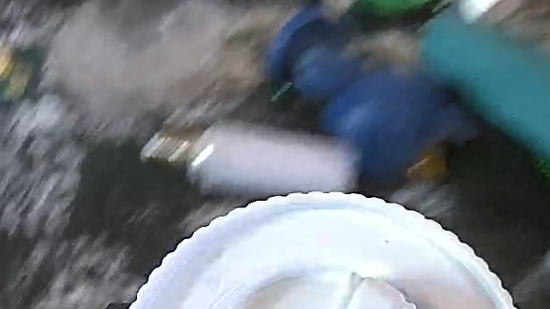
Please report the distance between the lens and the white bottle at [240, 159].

around 28.6 cm

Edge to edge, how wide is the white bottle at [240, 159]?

around 3.2 cm

